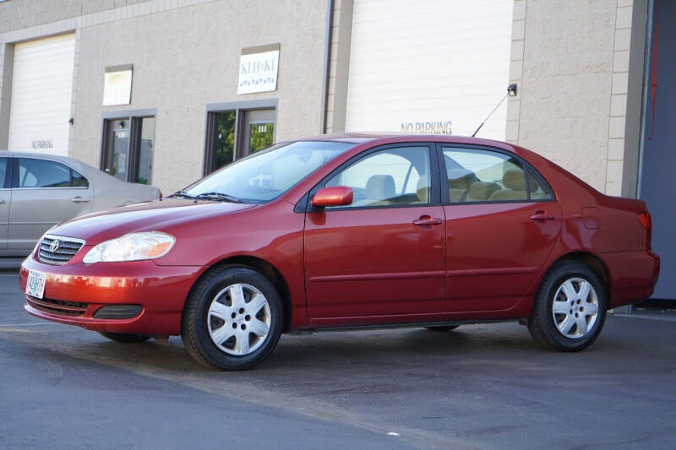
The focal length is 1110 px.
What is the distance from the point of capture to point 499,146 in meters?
8.45

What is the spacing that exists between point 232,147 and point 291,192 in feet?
40.7

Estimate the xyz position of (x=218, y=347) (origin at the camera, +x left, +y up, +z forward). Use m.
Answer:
(0.74, -0.76, 6.87)

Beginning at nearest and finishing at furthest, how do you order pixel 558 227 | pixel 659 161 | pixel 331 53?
pixel 558 227
pixel 659 161
pixel 331 53

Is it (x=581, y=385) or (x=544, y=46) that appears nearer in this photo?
(x=581, y=385)

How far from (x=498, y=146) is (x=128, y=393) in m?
3.72

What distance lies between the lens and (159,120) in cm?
2127

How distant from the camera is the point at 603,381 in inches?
285

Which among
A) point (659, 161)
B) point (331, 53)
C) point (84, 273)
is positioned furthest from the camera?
point (331, 53)

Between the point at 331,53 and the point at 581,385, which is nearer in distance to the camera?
the point at 581,385

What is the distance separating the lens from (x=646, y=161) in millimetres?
13117

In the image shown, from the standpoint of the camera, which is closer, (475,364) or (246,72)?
(475,364)

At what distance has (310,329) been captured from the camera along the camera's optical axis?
7297 millimetres

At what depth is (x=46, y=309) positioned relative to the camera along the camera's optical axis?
23.3 feet

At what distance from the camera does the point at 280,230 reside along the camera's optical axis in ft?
23.2

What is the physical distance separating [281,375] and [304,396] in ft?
2.37

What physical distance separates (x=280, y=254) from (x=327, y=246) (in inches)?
13.4

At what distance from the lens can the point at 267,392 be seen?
6.32m

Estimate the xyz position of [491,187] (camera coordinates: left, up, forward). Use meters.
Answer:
(-1.13, 0.27, 8.18)

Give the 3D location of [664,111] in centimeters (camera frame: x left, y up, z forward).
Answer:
(-384, 133, 1309)

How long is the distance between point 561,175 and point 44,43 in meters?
20.6

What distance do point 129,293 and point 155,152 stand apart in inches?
588

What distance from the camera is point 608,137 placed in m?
12.5
